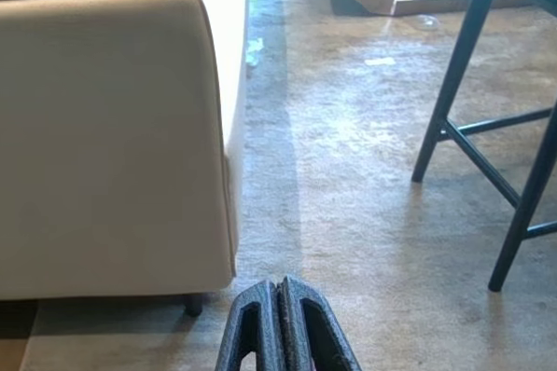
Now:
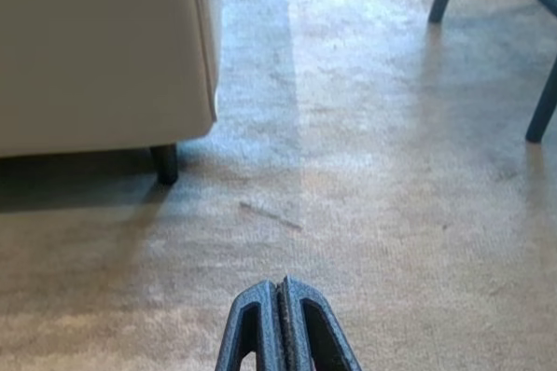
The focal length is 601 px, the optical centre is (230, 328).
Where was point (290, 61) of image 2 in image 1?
[296, 211]
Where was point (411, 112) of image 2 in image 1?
[395, 260]
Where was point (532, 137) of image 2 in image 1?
[493, 287]
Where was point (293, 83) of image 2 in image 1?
[298, 230]
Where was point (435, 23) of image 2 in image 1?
[417, 182]
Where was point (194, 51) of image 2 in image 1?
[222, 233]
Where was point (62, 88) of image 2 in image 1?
[117, 253]
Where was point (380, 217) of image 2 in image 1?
[367, 352]
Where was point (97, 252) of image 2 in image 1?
out of view
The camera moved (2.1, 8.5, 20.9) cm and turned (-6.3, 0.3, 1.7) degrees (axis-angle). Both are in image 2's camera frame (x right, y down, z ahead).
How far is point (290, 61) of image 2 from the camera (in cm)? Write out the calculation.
In image 1: (296, 211)
Lens distortion: small
Without the rotation = (296, 211) rotated by (6.3, -0.3, -1.7) degrees = (290, 139)
Shift in y = 139 - 61 = 78 px
Pixels from centre = 139 - 328 = -189 px
Depth = (focal length * move down - pixels from centre * move ahead) / shift = (601 * 8.5 - (-189) * 20.9) / 78 = (5108.5 - (-3950.1)) / 78 = 9058.6 / 78 = 116.1 cm
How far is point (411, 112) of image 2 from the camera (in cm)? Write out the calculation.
In image 1: (395, 260)
Lens distortion: small
Without the rotation = (395, 260) rotated by (6.3, -0.3, -1.7) degrees = (392, 187)
Shift in y = 187 - 112 = 75 px
Pixels from centre = 187 - 328 = -141 px
Depth = (focal length * move down - pixels from centre * move ahead) / shift = (601 * 8.5 - (-141) * 20.9) / 75 = (5108.5 - (-2946.9)) / 75 = 8055.4 / 75 = 107.4 cm
